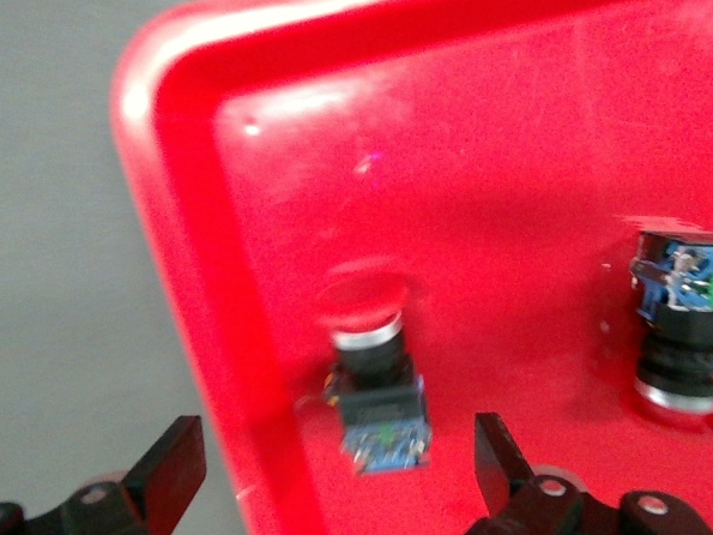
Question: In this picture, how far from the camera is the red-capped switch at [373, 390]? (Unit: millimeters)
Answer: Estimated at 180 millimeters.

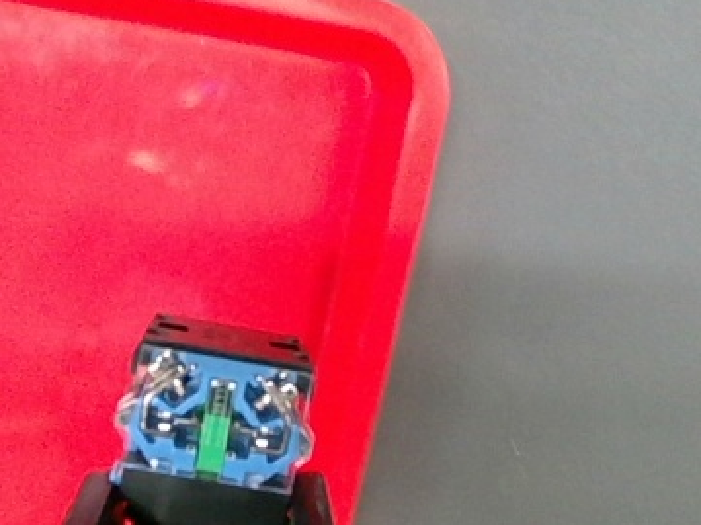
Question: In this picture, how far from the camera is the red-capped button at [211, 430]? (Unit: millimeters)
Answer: Estimated at 142 millimeters.

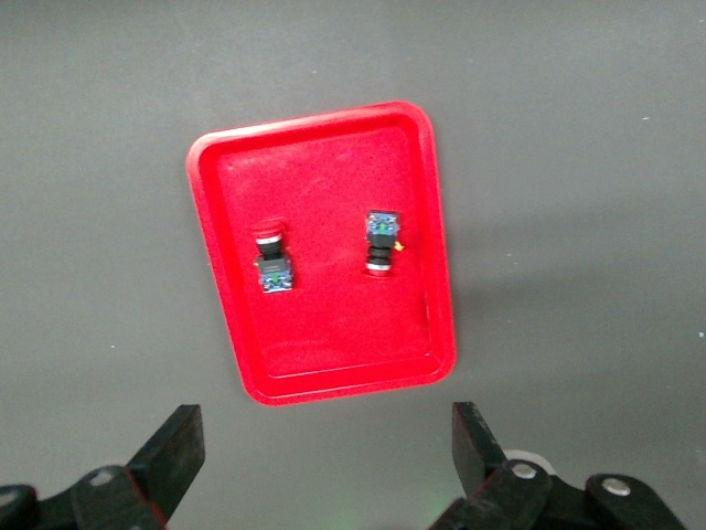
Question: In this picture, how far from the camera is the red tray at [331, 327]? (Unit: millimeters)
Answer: Estimated at 535 millimeters.

